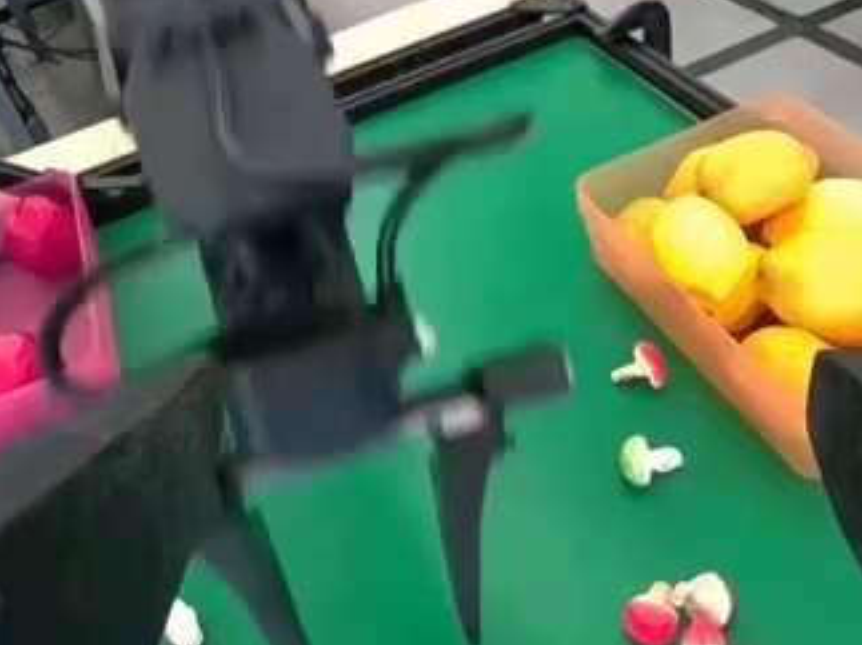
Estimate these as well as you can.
[request] Looking at the picture, what's the actual width of the yellow oval fruit seen at <756, 166>?
A) 11.9 cm B) 4.1 cm C) 7.0 cm
[reply] C
[request] What's the z-distance of the yellow oval fruit seen at <756, 166> from the camera?
A) 55.3 cm B) 28.5 cm C) 14.7 cm D) 107.3 cm
[reply] A
